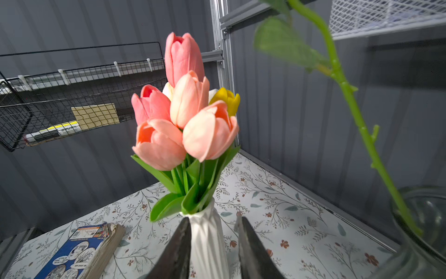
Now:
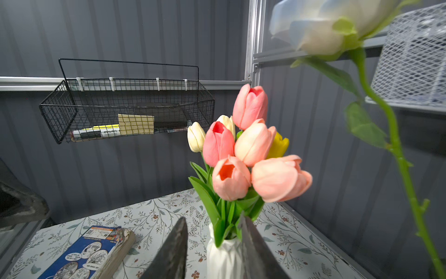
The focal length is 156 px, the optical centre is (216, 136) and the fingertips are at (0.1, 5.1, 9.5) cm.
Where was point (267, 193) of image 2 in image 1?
[195, 151]
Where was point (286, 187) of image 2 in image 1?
[208, 138]
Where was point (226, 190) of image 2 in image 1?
[148, 158]
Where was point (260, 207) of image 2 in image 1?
[214, 171]
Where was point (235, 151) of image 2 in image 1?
[170, 115]
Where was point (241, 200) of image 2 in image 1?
[187, 168]
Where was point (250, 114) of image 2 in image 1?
[180, 68]
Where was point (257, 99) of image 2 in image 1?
[183, 47]
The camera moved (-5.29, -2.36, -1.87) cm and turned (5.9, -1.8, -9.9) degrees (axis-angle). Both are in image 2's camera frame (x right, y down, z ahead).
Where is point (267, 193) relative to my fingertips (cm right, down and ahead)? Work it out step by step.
In image 1: (195, 151)
Lens distortion: small
Without the rotation = (195, 151) rotated by (-5.9, 1.8, 9.9) degrees = (196, 164)
Shift in x = 196 − 267 = -71 px
Pixels from centre = 196 − 216 = -20 px
Depth = (focal length × move right − pixels from centre × move ahead) ÷ shift = (156 × (-5.29) − (-20) × (-1.87)) ÷ (-71) = (-825.24 − 37.4) ÷ (-71) = -862.64 ÷ (-71) = 12.1 cm
Right of the camera ≈ 4.0 cm
Down from the camera ≈ 4.1 cm
From the fingertips = (right, down, depth) − fingertips = (4.0, 4.1, 12.1) − (0.1, 5.1, 9.5) = (3.9, -1.0, 2.6) cm
Between the fingers? no
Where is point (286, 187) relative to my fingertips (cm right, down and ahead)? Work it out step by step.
In image 1: (208, 138)
Lens distortion: small
Without the rotation = (208, 138) rotated by (-5.9, 1.8, 9.9) degrees = (211, 153)
Shift in x = 211 − 286 = -75 px
Pixels from centre = 211 − 216 = -5 px
Depth = (focal length × move right − pixels from centre × move ahead) ÷ shift = (156 × (-5.29) − (-5) × (-1.87)) ÷ (-75) = (-825.24 − 9.35) ÷ (-75) = -834.59 ÷ (-75) = 11.1 cm
Right of the camera ≈ 5.0 cm
Down from the camera ≈ 3.4 cm
From the fingertips = (right, down, depth) − fingertips = (5.0, 3.4, 11.1) − (0.1, 5.1, 9.5) = (4.9, -1.7, 1.6) cm
Between the fingers? no
